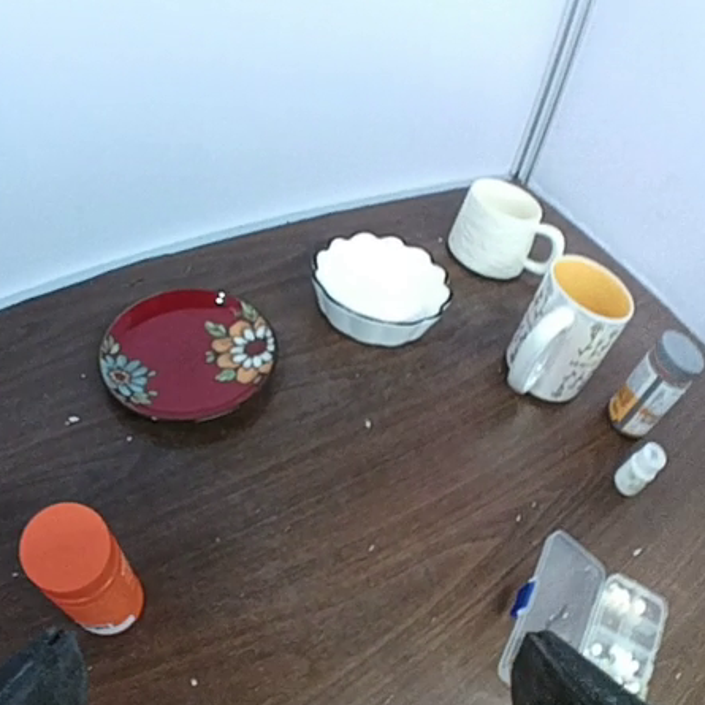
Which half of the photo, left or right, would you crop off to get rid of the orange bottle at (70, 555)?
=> Left.
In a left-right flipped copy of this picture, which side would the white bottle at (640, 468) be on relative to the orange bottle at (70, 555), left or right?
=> Left.
